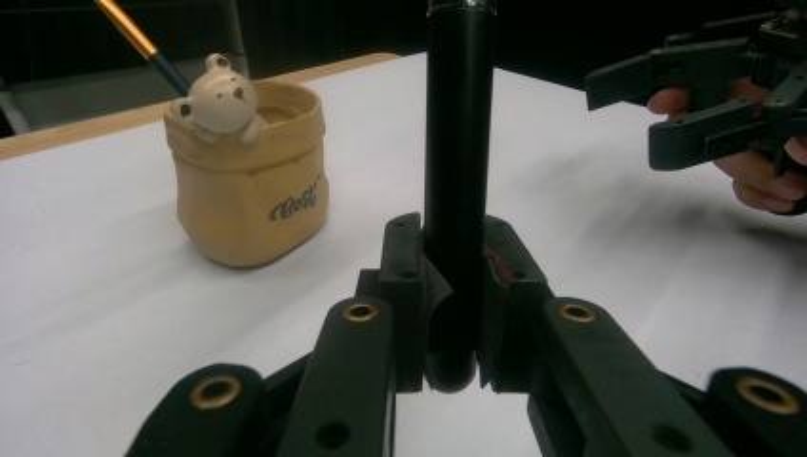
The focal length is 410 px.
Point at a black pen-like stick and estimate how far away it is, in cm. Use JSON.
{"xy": [137, 40], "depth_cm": 19.3}
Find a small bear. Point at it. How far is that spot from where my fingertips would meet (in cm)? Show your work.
Where the fingertips would meet: at (439, 256), depth ~ 11.4 cm
Small bear: at (217, 109), depth ~ 16.6 cm
Forward = object depth - fingertip depth = 16.6 - 11.4 = 5.2 cm
Right of the fingertips ~ -8.5 cm
Down from the fingertips ~ -5.6 cm
Distance = sqrt(forward**2 + right**2 + down**2) = sqrt(5.2**2 + (-8.5)**2 + (-5.6)**2) = 11.4 cm
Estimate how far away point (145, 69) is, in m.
1.469
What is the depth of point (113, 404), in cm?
16.0
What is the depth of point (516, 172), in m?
0.333
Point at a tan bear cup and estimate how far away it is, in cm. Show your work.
Position in the image: (250, 166)
Edges: (176, 168), (321, 148)
Size in pixels = sqrt((321 - 176)**2 + (168 - 148)**2) = 146 px
Real size ~ 7.2 cm
Distance = focal length * real size / size in pixels = 410 * 7.2 / 146 = 20.2 cm
